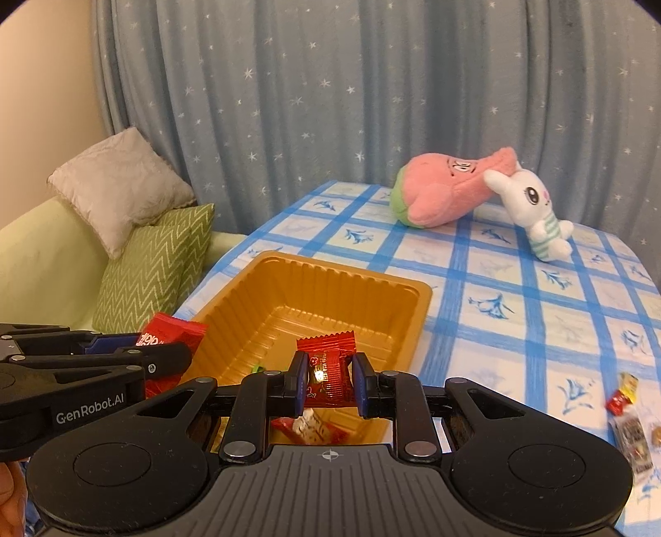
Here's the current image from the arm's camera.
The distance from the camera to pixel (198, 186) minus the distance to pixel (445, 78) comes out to 450 mm.
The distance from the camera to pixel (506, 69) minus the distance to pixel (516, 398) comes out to 175 mm.
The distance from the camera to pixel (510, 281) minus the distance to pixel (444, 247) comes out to -84 mm.
